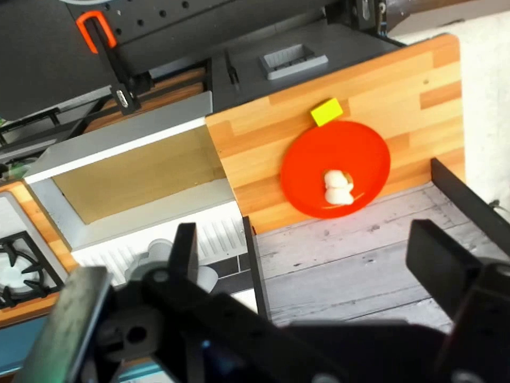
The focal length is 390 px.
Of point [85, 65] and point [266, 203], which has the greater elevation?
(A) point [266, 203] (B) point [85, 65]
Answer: (B)
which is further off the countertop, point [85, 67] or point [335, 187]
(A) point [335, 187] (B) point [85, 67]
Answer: (B)
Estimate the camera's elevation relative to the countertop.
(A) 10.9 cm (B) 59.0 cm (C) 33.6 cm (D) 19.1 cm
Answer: (B)
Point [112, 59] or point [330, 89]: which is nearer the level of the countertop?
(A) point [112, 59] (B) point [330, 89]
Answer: (B)
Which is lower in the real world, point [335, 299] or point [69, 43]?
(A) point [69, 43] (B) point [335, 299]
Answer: (A)
